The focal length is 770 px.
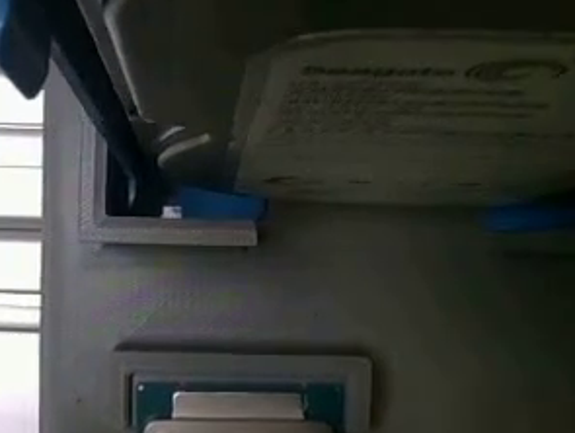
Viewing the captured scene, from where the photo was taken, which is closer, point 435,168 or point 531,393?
point 435,168

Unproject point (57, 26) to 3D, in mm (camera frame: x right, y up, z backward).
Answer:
(-19, 15, -62)

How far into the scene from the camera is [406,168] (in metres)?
0.120

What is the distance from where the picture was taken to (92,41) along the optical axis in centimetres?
7.0

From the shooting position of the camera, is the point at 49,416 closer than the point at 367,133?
No

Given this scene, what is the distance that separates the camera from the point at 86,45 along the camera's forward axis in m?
0.071

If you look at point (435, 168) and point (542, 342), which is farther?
point (542, 342)

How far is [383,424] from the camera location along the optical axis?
0.179m

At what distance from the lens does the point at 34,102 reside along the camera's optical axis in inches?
7.12

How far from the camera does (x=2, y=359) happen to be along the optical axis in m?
0.177

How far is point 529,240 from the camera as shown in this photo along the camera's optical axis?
0.600 ft

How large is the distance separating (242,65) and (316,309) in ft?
0.388

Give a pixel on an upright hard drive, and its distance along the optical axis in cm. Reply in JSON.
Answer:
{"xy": [496, 102], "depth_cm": 7.9}

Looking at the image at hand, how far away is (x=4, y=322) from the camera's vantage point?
0.178 metres

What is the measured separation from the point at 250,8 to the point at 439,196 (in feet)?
0.366

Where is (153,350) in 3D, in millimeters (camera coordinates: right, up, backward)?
(-31, -31, -174)

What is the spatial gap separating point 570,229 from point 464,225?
2.2 cm

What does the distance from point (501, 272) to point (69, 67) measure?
13.5 centimetres

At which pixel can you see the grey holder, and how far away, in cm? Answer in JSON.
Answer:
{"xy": [357, 394], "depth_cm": 17.0}
